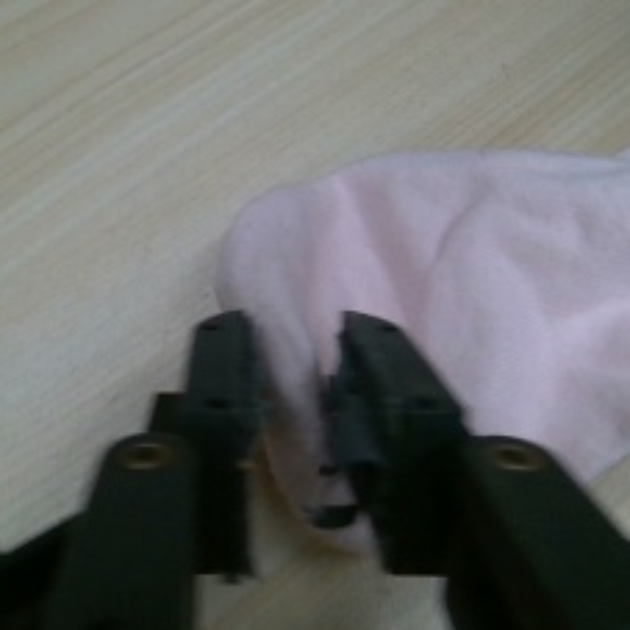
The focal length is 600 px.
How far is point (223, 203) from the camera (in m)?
0.142
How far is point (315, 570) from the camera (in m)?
0.113
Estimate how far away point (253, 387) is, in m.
0.087
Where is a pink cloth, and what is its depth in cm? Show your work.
Position in the image: (603, 284)
Edge pixels: (518, 154), (593, 476)
Size in the image = sqrt((593 - 518)**2 + (476 - 154)**2) = 331 px
True size ~ 6.4 cm
Depth = focal length * true size / size in the image = 600 * 6.4 / 331 = 11.6 cm
